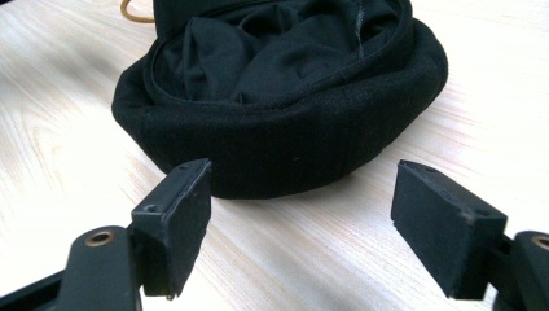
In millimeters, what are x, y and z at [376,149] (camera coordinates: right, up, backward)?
(53, 3, -146)

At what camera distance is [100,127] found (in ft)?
0.79

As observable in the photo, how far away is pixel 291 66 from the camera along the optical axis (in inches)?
6.58

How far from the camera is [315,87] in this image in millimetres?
131

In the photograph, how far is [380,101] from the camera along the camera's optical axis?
0.418 feet

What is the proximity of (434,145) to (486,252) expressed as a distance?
0.13m

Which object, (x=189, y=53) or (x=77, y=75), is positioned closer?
(x=189, y=53)

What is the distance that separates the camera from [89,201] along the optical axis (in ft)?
0.63

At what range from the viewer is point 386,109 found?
13.1 cm

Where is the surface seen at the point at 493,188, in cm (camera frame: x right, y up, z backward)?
(12.6, -1.9, -16.1)

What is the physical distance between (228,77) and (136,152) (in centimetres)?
10.1

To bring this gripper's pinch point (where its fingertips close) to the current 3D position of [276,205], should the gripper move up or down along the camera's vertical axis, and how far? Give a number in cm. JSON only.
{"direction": "down", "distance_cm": 2.4}

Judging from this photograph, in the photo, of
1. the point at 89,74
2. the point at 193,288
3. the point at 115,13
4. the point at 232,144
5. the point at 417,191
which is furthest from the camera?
the point at 115,13

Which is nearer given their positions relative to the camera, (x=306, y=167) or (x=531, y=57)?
(x=306, y=167)

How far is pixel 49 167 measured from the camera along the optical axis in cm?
21.9

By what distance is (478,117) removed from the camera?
19.4 cm

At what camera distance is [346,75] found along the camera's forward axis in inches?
5.34

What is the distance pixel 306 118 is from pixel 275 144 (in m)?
0.02

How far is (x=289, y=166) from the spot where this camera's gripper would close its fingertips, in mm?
22

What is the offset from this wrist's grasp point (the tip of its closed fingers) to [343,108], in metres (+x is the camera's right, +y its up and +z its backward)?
(0.022, 0.027, -0.010)

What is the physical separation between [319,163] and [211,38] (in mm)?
120

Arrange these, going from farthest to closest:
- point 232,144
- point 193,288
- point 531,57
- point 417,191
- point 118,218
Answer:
point 531,57
point 118,218
point 193,288
point 232,144
point 417,191

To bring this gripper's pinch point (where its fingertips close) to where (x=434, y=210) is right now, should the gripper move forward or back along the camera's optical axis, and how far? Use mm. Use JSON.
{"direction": "back", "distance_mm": 35}

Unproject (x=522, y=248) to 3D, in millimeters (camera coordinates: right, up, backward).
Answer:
(53, -20, -60)

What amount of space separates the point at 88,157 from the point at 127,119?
114 mm

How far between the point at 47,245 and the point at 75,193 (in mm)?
37
